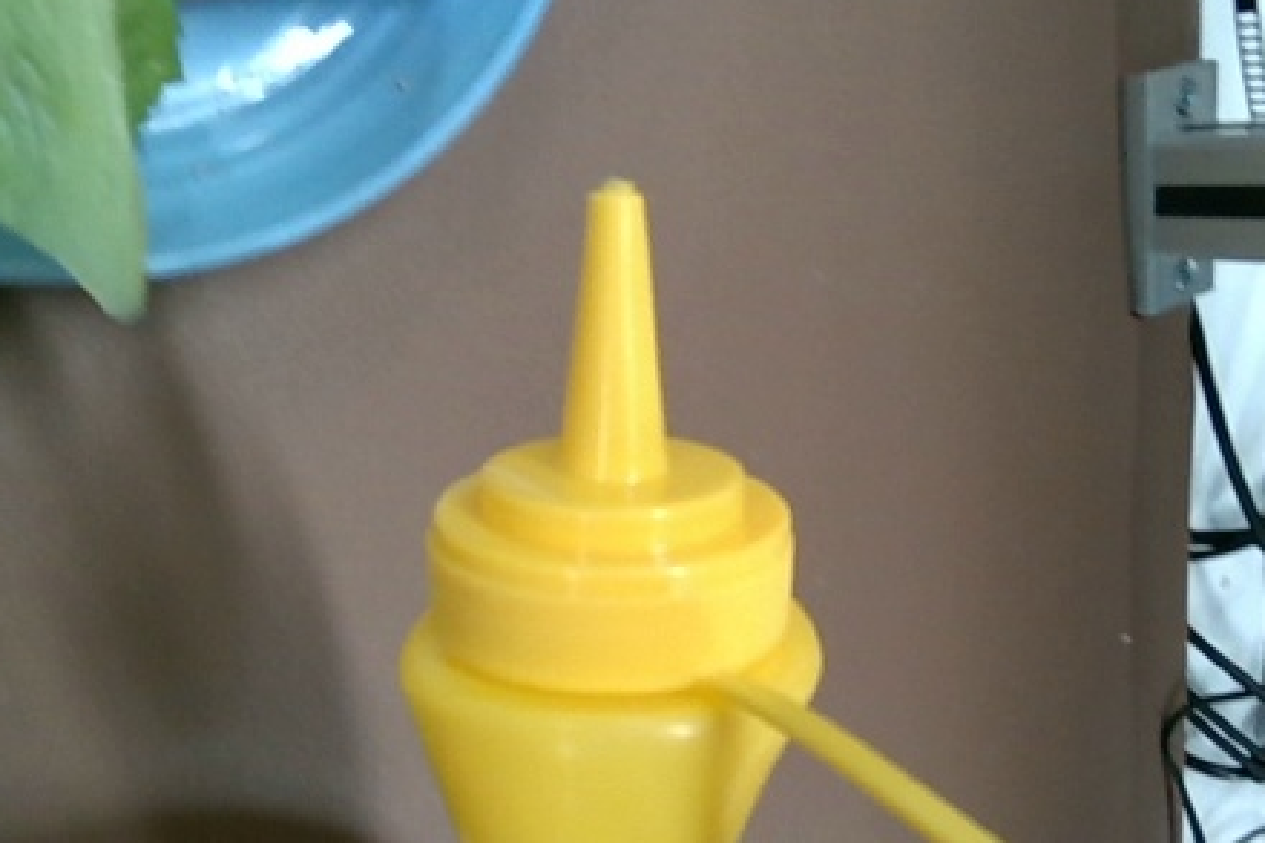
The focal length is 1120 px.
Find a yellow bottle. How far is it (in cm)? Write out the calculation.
Location: (610, 565)
Edge pixels: (416, 632), (776, 761)
Apparent span = sqrt((776 - 416)^2 + (761 - 632)^2) = 382 px
Physical span: about 3.9 cm
Distance = focal length * physical span / apparent span = 1120 * 3.9 / 382 = 11.4 cm
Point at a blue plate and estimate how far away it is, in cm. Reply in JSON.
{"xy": [317, 96], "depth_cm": 21.8}
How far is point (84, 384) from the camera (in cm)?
21.5
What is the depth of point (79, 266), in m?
0.15
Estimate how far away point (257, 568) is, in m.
0.24
